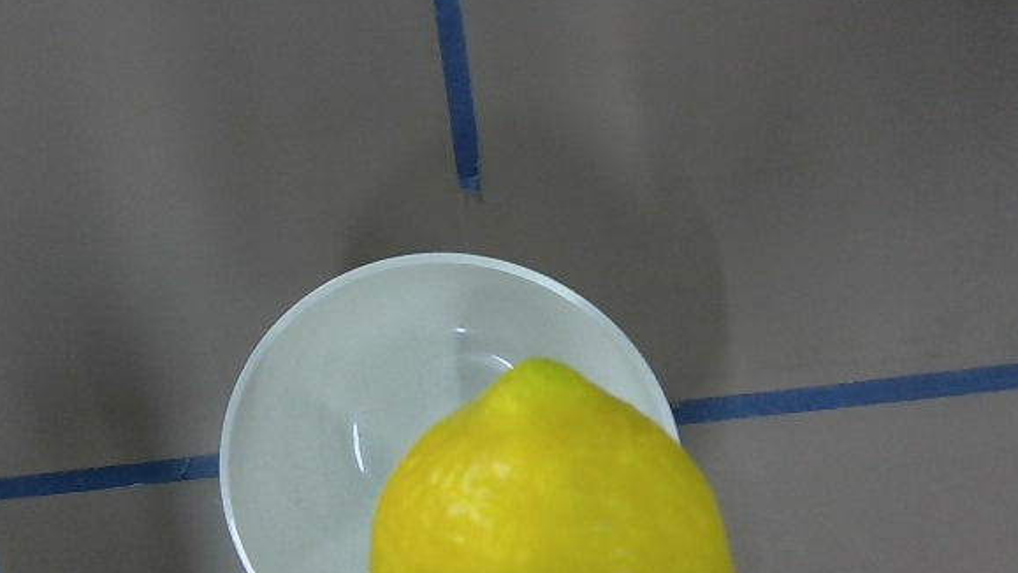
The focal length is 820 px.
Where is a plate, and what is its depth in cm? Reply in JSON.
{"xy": [394, 343], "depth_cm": 32.5}
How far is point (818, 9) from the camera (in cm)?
29.7
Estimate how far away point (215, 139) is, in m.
0.327
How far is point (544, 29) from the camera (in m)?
0.308
